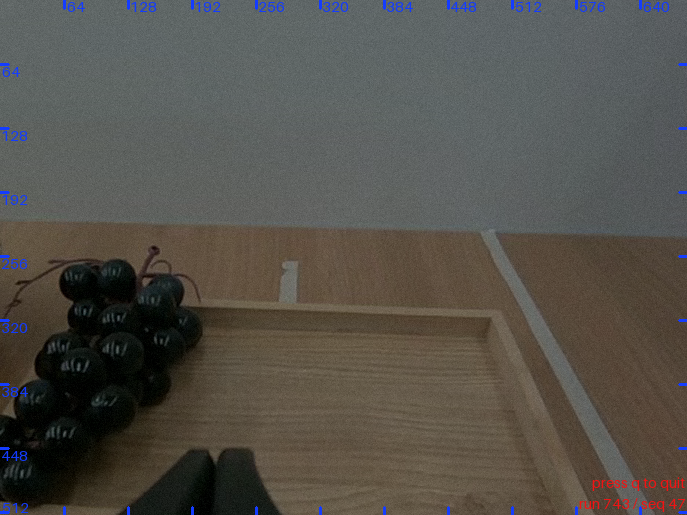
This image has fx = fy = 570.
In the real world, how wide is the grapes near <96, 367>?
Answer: 19 mm
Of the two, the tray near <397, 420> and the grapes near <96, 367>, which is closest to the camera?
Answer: The grapes
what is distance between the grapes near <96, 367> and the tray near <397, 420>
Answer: 147 mm
